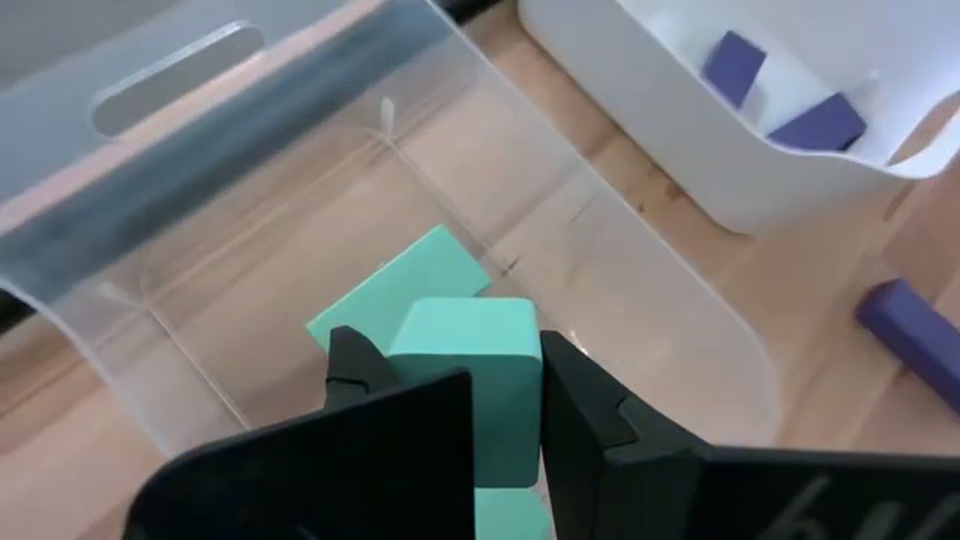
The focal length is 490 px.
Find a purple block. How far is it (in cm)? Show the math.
Position in the image: (735, 60)
Opposite edges: (709, 57), (754, 79)
Span in the image = √((754 − 709)² + (79 − 57)²) = 50 px
True span ≈ 2.6 cm
Depth = focal length × true span ÷ span in the image = 490 × 2.6 ÷ 50 = 25.5 cm
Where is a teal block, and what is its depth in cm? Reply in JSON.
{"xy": [474, 335], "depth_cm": 9.6}
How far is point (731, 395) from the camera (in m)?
0.22
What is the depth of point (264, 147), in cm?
20.2
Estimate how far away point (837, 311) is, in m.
0.24
